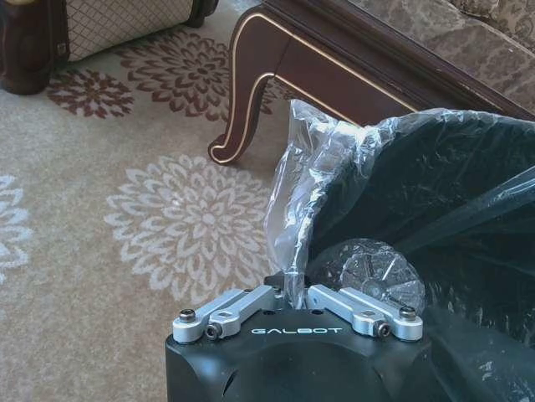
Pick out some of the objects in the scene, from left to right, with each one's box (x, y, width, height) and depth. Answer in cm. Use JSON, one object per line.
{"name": "beige upholstered sofa", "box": [0, 0, 218, 94], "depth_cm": 74.0}
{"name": "dark wooden table", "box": [209, 0, 326, 163], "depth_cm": 65.3}
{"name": "beige upholstered sofa", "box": [351, 0, 184, 113], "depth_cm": 188.5}

